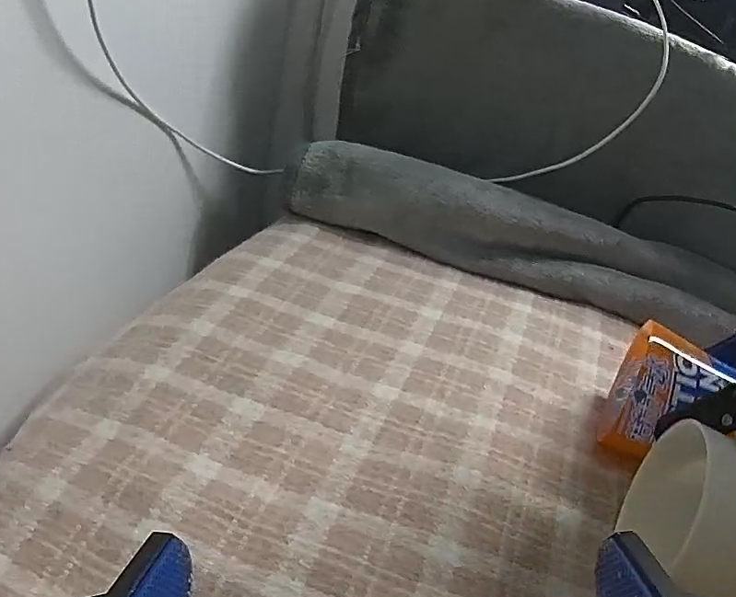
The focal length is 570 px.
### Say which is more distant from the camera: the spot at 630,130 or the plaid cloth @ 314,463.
The spot at 630,130.

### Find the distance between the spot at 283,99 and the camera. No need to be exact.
44 cm.

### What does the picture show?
A plaid-covered surface beside a white wall, with grey fabric along the back, cables, an orange package and a cream cup-like object at the right, and blue-and-black gripper tips at the bottom.

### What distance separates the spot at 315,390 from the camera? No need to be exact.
26 cm.

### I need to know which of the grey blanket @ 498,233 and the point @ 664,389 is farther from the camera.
The grey blanket.

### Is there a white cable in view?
Yes, a white cable.

